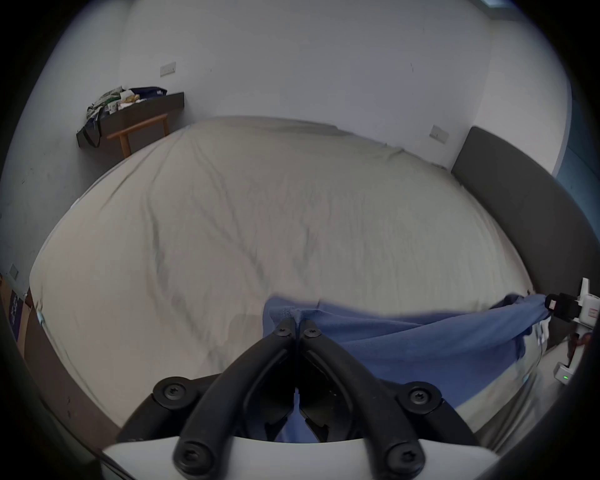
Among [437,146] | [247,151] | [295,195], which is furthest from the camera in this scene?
[437,146]

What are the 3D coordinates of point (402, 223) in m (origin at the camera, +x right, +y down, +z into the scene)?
(0.253, -0.044, 0.394)

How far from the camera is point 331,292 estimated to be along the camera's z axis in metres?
0.243

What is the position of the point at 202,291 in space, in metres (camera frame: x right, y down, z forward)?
(-0.131, 0.067, 0.208)

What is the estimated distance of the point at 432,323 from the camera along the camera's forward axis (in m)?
0.217

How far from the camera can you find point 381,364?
0.182 m

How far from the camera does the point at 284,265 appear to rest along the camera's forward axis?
0.860 ft

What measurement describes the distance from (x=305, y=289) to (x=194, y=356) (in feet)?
0.551

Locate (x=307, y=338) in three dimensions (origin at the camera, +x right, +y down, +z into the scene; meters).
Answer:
(0.004, 0.049, 0.082)

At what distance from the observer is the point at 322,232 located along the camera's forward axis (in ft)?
1.070

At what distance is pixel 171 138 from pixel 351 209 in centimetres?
91.9

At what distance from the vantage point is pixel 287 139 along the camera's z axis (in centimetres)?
70.6

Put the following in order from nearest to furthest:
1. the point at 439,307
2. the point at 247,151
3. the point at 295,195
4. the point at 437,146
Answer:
the point at 439,307
the point at 295,195
the point at 247,151
the point at 437,146

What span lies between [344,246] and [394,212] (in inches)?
8.67

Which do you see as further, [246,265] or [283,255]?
[283,255]

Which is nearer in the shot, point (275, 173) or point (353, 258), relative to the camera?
point (353, 258)

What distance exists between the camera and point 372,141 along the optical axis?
3.377 ft

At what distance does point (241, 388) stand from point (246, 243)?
246mm

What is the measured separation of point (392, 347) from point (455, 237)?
1.441ft

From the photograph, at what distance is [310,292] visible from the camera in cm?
23.9

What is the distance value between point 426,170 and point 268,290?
113.0 cm

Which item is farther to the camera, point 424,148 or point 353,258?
point 424,148
